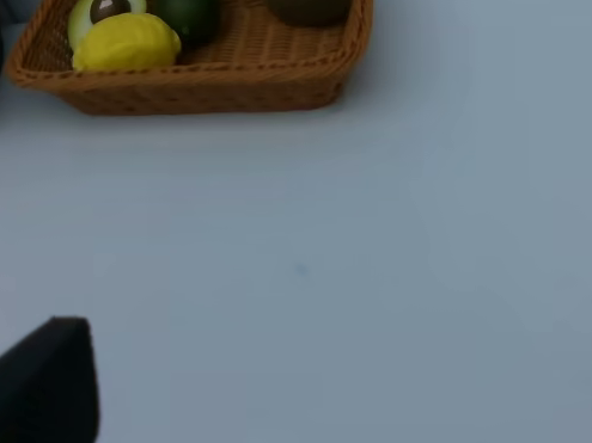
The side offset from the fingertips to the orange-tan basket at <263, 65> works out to 0.046m left.
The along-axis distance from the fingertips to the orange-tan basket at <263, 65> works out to 0.432m.
